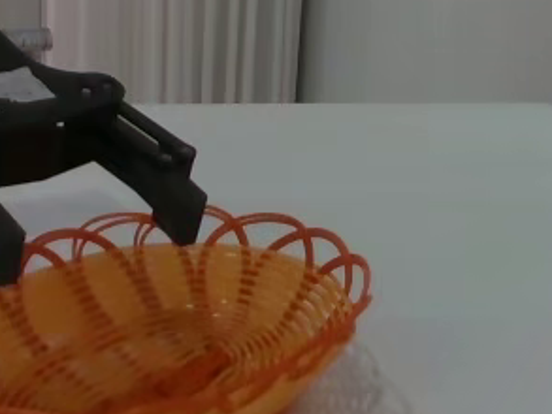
[request] Depth reading at the spot at pixel (185, 121)?
(1) 137 centimetres (2) 77 centimetres (3) 43 centimetres
[reply] (2) 77 centimetres
[request] Compute the norm of the vector from the spot at pixel (81, 350) to the spot at pixel (185, 121).
(1) 36 centimetres (2) 17 centimetres (3) 8 centimetres
[reply] (1) 36 centimetres
[request] Depth to the spot at pixel (208, 294), please.
(1) 443 centimetres (2) 97 centimetres (3) 208 centimetres (4) 46 centimetres
[reply] (4) 46 centimetres
[request] When you look at this picture and think about how far things are from the camera, which would you say is nearer, the spot at pixel (55, 202) or the spot at pixel (189, 74)?
(1) the spot at pixel (189, 74) (2) the spot at pixel (55, 202)
[reply] (2) the spot at pixel (55, 202)
